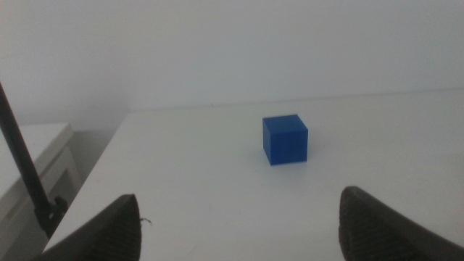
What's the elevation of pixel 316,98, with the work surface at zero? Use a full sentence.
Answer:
Pixel 316,98 is 0 millimetres above the work surface.
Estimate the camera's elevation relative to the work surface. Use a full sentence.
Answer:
The lens's height over the work surface is 251 millimetres.
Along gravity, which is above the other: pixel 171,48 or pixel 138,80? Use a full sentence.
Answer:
The one that's higher is pixel 171,48.
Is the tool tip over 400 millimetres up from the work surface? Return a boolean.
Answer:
False
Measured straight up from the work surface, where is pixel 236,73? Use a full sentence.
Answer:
Relative to the work surface, the height of pixel 236,73 is 64 millimetres.
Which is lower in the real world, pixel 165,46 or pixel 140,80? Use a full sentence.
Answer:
Of pixel 165,46 and pixel 140,80, pixel 140,80 is lower.
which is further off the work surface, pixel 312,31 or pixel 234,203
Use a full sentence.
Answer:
Of pixel 312,31 and pixel 234,203, pixel 312,31 is higher.
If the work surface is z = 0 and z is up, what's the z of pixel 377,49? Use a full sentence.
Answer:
Pixel 377,49 is 87 millimetres above the work surface.
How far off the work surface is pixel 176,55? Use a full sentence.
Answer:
Relative to the work surface, the height of pixel 176,55 is 107 millimetres.
